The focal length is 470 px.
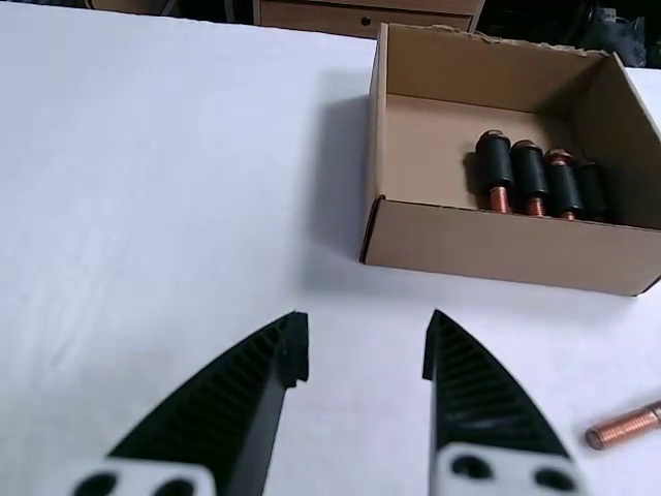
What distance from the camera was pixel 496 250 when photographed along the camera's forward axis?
23.3 cm

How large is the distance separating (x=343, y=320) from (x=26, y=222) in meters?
0.176

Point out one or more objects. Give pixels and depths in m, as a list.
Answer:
- box (496,253): 0.234 m
- loose bolt (623,424): 0.204 m

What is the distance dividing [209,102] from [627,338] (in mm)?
295

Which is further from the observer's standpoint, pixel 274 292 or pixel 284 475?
pixel 274 292

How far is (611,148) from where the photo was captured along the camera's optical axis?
29.6 centimetres

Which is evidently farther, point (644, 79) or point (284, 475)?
point (644, 79)

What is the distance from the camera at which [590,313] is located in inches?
9.69

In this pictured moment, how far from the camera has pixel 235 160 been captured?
0.295 m

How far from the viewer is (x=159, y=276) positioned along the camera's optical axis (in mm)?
235

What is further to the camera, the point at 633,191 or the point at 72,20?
the point at 72,20

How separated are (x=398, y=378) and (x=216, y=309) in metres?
0.092

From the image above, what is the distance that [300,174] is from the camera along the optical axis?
29.2 cm

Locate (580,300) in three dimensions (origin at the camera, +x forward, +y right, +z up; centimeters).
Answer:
(25.1, 13.4, -2.8)

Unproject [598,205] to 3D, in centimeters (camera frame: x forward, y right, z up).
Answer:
(27.4, 15.7, 2.5)

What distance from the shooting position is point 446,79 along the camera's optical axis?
1.108ft

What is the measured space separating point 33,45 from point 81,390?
11.49 inches

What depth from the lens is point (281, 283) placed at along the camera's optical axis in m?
0.239
